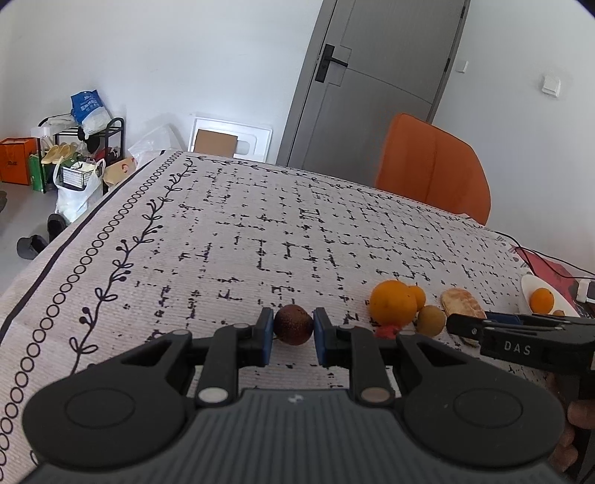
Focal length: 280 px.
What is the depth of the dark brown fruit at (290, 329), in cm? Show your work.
Real size ~ 2.0 cm
Edge pixels: (284, 342), (302, 308)
Size in pixels = sqrt((302 - 284)**2 + (342 - 308)**2) = 38 px
Distance from the camera = focal length * real size / size in pixels = 280 * 2.0 / 38 = 14.7 cm
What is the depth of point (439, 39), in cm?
117.4
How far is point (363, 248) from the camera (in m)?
0.28
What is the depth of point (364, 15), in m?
1.11
